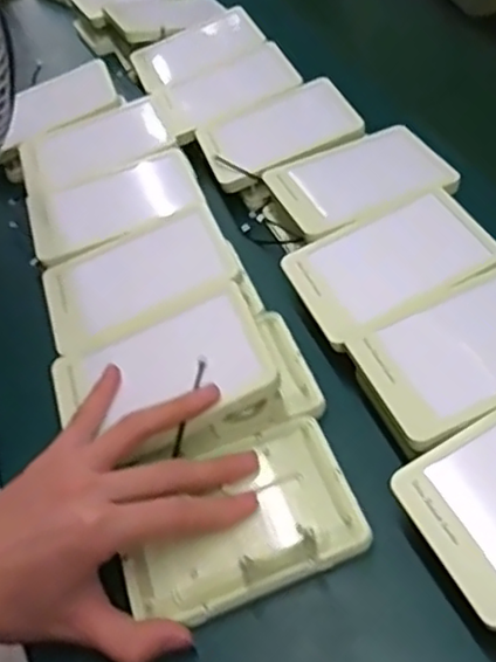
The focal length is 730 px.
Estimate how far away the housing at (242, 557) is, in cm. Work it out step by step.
Edge pixels: (124, 577), (347, 480)
Real size ≈ 14.0 cm
Apparent size = √((347 − 124)² + (577 − 480)²) = 243 px
Distance = focal length × real size / apparent size = 730 × 14.0 / 243 = 42.1 cm
